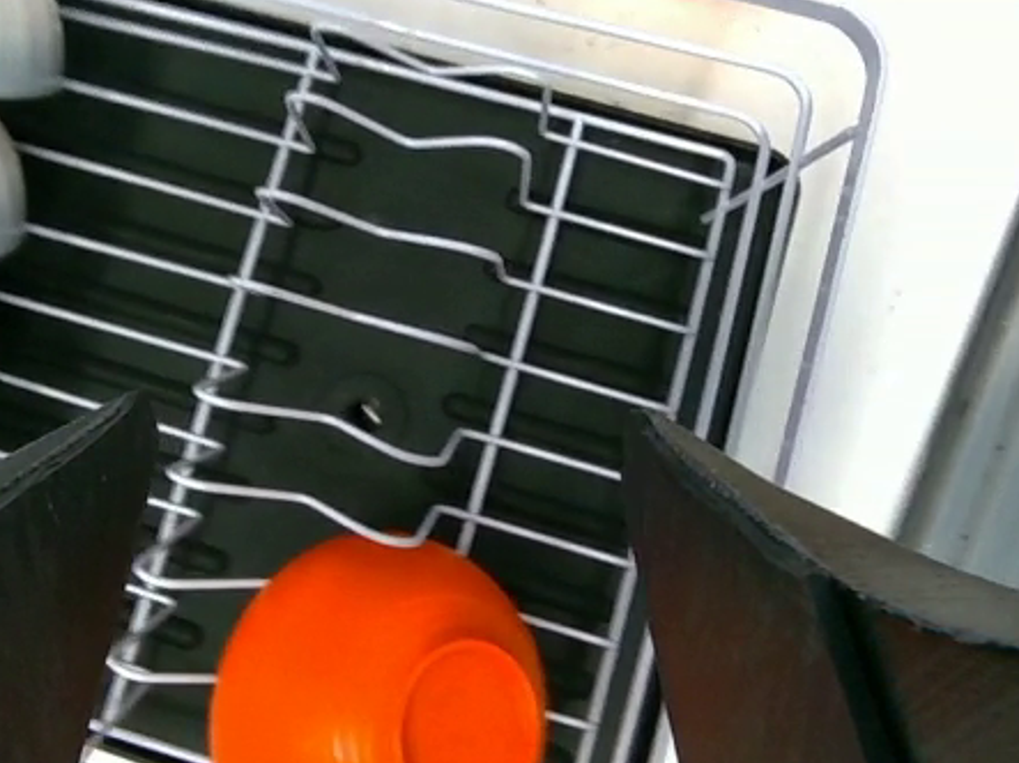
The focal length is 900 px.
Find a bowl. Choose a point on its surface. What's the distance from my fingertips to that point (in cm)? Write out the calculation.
Where the fingertips would meet: at (386, 427), depth ≈ 14.9 cm
Bowl: at (376, 704), depth ≈ 24.2 cm
Forward = object depth - fingertip depth = 24.2 - 14.9 = 9.3 cm
Right of the fingertips ≈ -0.7 cm
Down from the fingertips ≈ 8.6 cm
Straight-line distance = √(forward² + right² + down²) = √(9.3² + (-0.7)² + 8.6²) = 12.7 cm
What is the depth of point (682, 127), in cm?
37.6
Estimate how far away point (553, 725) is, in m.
0.33
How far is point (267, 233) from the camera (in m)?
0.38
